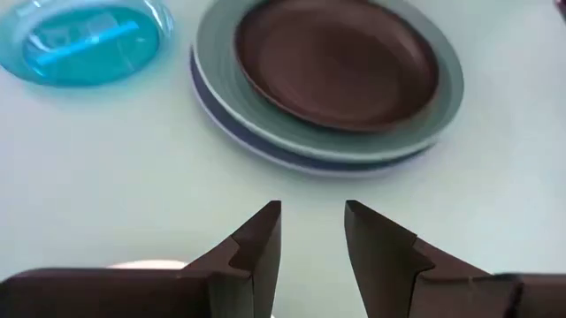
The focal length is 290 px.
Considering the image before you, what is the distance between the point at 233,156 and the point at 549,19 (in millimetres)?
513

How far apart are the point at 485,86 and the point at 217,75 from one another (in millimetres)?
304

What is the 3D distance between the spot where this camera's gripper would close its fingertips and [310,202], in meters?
0.125

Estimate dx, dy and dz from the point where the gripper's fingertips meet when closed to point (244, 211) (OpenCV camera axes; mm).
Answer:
(-42, 20, 113)

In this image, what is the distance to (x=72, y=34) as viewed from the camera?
287 millimetres

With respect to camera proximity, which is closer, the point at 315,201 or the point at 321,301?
the point at 321,301

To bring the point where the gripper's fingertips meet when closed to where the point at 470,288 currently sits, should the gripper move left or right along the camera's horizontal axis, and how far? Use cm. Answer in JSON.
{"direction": "right", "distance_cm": 1.9}

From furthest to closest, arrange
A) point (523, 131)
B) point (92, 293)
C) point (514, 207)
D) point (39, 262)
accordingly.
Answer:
point (523, 131) → point (514, 207) → point (39, 262) → point (92, 293)

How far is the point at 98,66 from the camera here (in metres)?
0.273

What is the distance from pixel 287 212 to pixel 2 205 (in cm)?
20.8

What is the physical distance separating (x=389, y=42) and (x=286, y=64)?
0.379 ft

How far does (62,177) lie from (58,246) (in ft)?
0.182

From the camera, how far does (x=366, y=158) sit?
0.218 metres

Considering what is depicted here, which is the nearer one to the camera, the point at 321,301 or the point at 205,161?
the point at 321,301

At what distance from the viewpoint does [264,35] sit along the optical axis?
287mm

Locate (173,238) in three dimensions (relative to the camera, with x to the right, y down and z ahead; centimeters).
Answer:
(-8.1, 5.6, 20.7)

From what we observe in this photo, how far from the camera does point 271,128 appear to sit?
0.724 feet

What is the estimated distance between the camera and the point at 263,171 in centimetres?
24.2

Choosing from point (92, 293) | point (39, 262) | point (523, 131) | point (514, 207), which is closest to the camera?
point (92, 293)

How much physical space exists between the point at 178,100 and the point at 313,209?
0.161m

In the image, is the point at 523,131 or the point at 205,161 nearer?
the point at 205,161

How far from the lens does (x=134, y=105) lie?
0.260m

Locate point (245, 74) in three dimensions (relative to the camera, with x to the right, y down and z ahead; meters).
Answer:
(-0.034, -0.074, 0.243)

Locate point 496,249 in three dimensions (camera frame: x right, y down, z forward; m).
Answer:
(0.174, 0.072, 0.233)

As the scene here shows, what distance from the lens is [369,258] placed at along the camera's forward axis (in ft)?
0.268

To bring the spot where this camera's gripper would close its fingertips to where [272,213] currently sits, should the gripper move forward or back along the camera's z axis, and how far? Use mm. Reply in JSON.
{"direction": "back", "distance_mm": 19}

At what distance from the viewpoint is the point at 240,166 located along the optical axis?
0.793 feet
